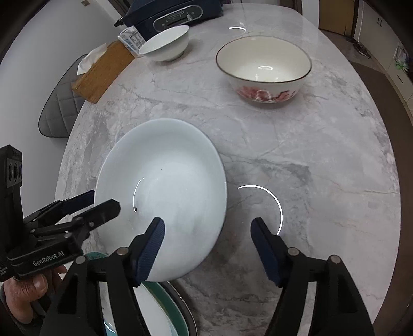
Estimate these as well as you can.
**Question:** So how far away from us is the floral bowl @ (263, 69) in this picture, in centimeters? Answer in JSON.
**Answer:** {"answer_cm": 18.5}

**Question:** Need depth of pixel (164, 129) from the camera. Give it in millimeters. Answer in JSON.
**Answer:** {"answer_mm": 145}

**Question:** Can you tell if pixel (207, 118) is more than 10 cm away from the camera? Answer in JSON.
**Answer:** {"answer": true}

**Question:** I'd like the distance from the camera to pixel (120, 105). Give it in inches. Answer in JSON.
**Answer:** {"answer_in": 10.5}

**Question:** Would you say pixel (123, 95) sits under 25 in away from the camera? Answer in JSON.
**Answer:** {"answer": true}

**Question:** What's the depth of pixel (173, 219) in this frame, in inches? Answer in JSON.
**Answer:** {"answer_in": 6.4}

